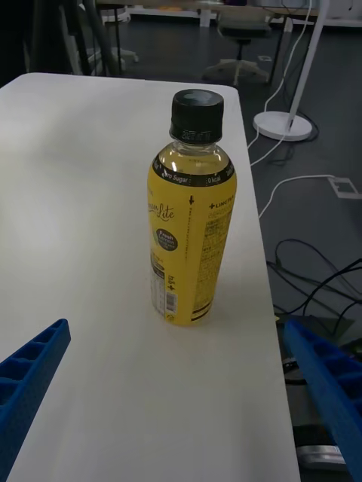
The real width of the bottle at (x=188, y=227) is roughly 5.9 cm.
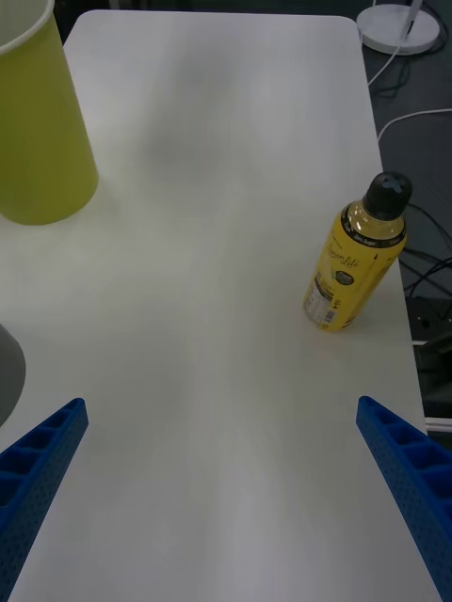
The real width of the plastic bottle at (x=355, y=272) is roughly 6.3 cm.
